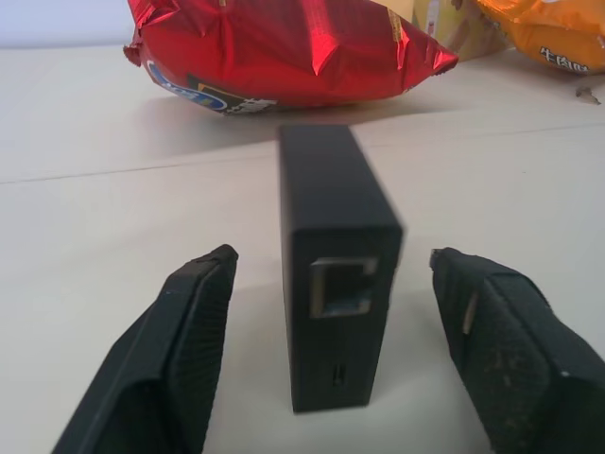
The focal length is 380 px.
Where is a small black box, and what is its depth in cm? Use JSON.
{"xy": [325, 189], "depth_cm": 7.5}
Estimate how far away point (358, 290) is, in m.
0.07
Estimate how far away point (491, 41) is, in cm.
35.2
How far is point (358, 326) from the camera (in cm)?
7.5
